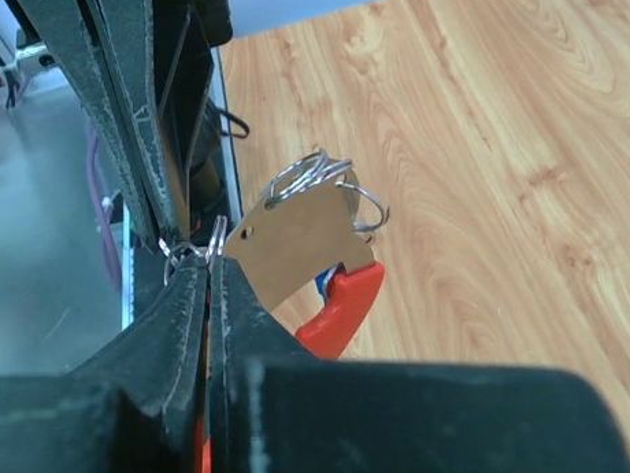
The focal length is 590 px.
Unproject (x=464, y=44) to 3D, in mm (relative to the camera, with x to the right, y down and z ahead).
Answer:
(167, -218, 692)

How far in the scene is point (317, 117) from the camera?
665mm

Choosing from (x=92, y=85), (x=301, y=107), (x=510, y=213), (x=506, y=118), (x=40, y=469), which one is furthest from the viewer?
(x=301, y=107)

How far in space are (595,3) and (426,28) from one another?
0.581ft

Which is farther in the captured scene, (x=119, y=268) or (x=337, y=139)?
(x=337, y=139)

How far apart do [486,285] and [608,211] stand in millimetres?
127

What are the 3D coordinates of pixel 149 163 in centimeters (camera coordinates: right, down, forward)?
(-4.5, -2.0, 15.6)

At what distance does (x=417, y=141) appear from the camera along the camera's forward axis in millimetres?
625

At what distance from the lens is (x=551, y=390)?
37 millimetres

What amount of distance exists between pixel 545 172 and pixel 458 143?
0.274 feet

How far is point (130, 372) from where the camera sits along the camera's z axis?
0.077 metres

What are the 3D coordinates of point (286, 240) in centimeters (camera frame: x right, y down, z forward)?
(-0.8, 0.1, 15.8)

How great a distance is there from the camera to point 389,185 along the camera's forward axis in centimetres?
60.2

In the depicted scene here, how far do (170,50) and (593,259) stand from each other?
0.458m

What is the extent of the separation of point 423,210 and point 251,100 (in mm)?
250

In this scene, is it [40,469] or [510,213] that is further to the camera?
[510,213]

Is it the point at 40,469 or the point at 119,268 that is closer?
the point at 40,469

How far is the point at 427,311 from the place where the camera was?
528 millimetres

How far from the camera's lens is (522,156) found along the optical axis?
1.962ft

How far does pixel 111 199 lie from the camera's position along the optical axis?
0.635 m

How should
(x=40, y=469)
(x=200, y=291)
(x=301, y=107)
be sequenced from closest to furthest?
1. (x=40, y=469)
2. (x=200, y=291)
3. (x=301, y=107)

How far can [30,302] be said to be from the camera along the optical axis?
577 mm

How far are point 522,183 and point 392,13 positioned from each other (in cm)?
29.2
